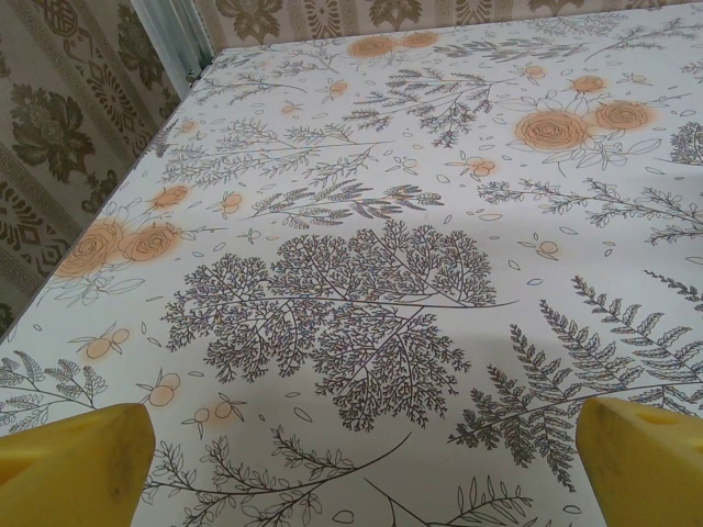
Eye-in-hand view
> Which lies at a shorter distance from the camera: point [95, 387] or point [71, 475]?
point [71, 475]
